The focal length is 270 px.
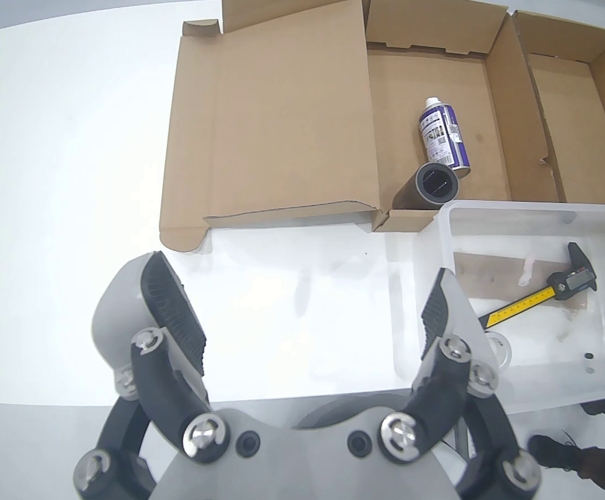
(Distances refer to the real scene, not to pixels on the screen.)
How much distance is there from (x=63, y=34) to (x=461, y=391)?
26.58 inches

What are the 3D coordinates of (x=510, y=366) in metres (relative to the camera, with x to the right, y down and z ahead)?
(0.263, 0.147, 0.320)

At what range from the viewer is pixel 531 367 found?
318mm

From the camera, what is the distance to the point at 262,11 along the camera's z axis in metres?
0.370

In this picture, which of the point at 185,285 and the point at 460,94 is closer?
the point at 185,285

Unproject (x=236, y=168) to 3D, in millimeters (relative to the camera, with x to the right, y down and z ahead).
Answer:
(-83, -102, 336)

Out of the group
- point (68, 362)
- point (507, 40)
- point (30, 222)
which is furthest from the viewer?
point (507, 40)

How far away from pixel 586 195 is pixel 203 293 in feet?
1.862

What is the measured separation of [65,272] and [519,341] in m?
0.588

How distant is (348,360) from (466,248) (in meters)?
0.213

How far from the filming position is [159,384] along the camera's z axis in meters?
0.072

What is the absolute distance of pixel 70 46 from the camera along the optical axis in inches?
15.51

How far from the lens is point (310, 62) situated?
343 millimetres

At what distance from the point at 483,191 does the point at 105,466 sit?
0.449 meters

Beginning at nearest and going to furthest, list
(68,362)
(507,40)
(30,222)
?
(68,362) < (30,222) < (507,40)

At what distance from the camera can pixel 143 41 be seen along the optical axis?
398 millimetres

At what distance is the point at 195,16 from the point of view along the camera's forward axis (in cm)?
41.0

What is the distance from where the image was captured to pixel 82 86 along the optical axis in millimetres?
379

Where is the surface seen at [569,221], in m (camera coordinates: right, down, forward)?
(0.314, -0.035, 0.295)

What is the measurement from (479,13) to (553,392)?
19.62 inches

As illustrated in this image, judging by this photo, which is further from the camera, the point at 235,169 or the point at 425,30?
the point at 425,30

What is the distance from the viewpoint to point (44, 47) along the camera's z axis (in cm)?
39.3

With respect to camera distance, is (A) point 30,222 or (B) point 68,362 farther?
(A) point 30,222
